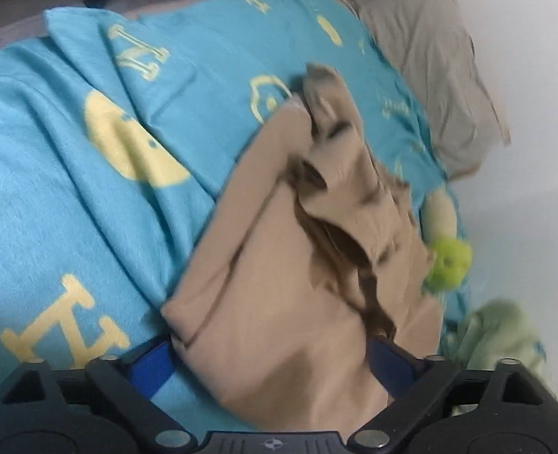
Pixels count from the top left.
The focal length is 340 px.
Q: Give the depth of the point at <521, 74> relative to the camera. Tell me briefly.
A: Looks like 36.1 in.
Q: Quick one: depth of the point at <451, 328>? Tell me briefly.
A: Close to 23.3 in.
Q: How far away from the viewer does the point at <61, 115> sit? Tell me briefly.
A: It's about 5.1 in away.
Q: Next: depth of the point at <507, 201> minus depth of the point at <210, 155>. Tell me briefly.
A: Something like 41.5 in.
